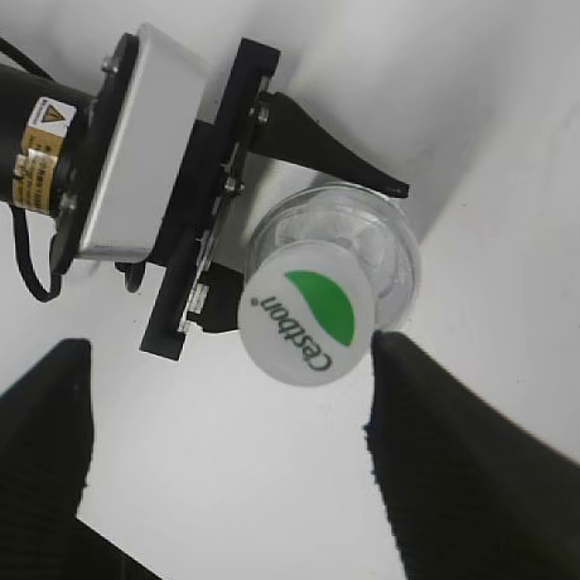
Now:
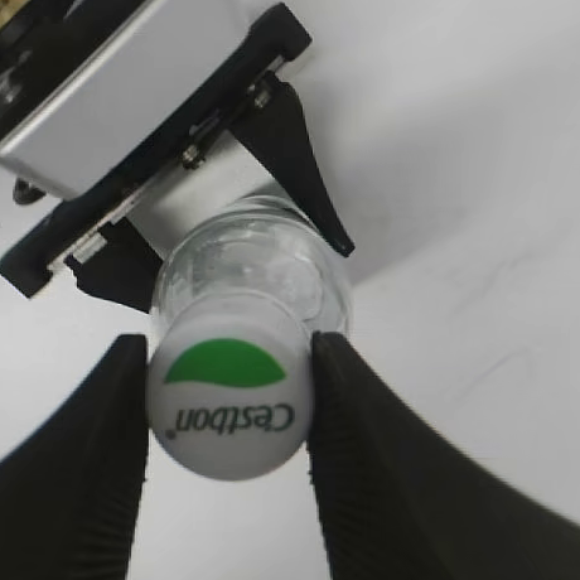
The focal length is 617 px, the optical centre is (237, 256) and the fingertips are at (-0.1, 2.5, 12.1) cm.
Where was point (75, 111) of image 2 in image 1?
[117, 191]
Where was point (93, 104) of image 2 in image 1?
[127, 180]
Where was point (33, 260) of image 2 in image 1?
[163, 328]
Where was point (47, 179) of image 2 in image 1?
[125, 250]
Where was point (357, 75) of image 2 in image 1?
[340, 53]
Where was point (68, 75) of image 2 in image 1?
[101, 169]
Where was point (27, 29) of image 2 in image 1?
[71, 160]
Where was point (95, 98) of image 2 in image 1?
[126, 176]
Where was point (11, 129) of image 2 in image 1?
[83, 226]
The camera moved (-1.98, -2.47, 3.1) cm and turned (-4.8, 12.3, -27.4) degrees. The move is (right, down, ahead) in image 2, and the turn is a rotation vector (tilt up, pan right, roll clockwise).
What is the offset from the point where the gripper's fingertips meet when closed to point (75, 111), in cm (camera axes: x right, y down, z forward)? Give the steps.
Same point in image 1: (117, 191)
Lens distortion: small
Without the rotation = (117, 191) rotated by (4.8, -12.3, 27.4) degrees = (34, 50)
Shift in y = 50 - 111 = -61 px
Pixels from centre = 50 - 256 = -206 px
Depth = (focal length * move down - pixels from centre * move ahead) / shift = (617 * (-2.47) - (-206) * 3.1) / (-61) = (-1523.99 - (-638.6)) / (-61) = -885.39 / (-61) = 14.5 cm
Right of the camera = (x - centre x) * depth / focal length = (75 - 237) * 14.5 / 617 = -3.8 cm
Down from the camera = (y - centre y) * depth / focal length = (111 - 256) * 14.5 / 617 = -3.4 cm
Offset = (right, down, depth) - fingertips = (-3.8, -3.4, 14.5) - (-0.1, 2.5, 12.1) = (-3.7, -5.9, 2.4) cm
Is that point where the fingertips would close? no
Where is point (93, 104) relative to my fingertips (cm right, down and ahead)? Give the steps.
Same point in image 1: (127, 180)
Lens distortion: small
Without the rotation = (127, 180) rotated by (4.8, -12.3, 27.4) degrees = (50, 45)
Shift in y = 45 - 104 = -59 px
Pixels from centre = 45 - 256 = -211 px
Depth = (focal length * move down - pixels from centre * move ahead) / shift = (617 * (-2.47) - (-211) * 3.1) / (-59) = (-1523.99 - (-654.1)) / (-59) = -869.89 / (-59) = 14.7 cm
Right of the camera = (x - centre x) * depth / focal length = (93 - 237) * 14.7 / 617 = -3.4 cm
Down from the camera = (y - centre y) * depth / focal length = (104 - 256) * 14.7 / 617 = -3.6 cm
Offset = (right, down, depth) - fingertips = (-3.4, -3.6, 14.7) - (-0.1, 2.5, 12.1) = (-3.3, -6.1, 2.6) cm
Is that point where the fingertips would close? no
